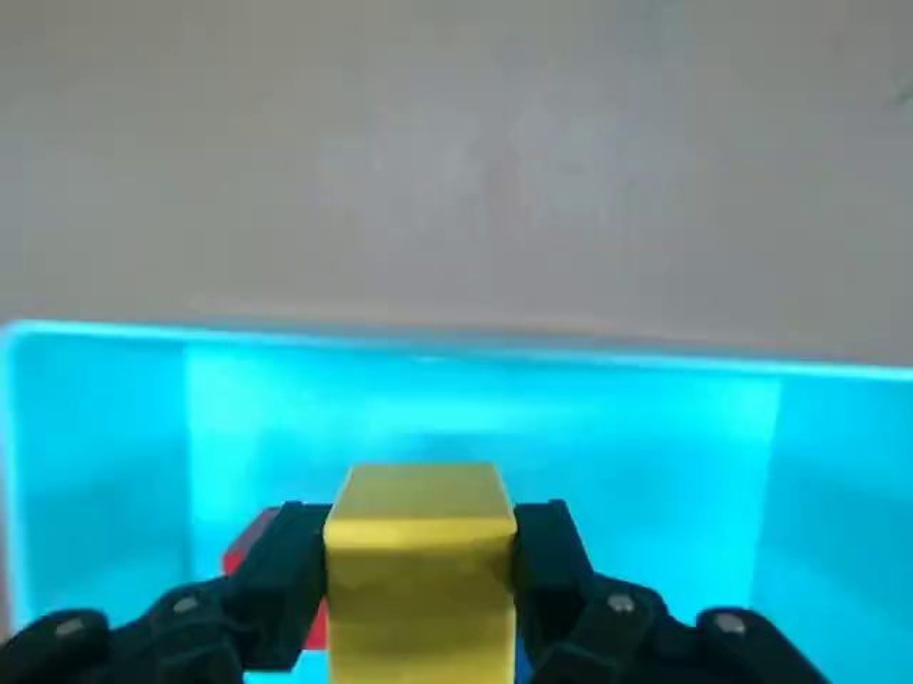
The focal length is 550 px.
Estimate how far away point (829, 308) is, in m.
0.27
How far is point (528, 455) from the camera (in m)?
0.28
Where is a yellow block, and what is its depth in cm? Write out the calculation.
Pixel: (417, 535)
Opposite edges: (328, 573), (508, 573)
Apparent size = 508 − 328 = 180 px
Real size ≈ 4.1 cm
Depth = focal length × real size ÷ apparent size = 550 × 4.1 ÷ 180 = 12.5 cm
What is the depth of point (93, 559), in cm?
22.5
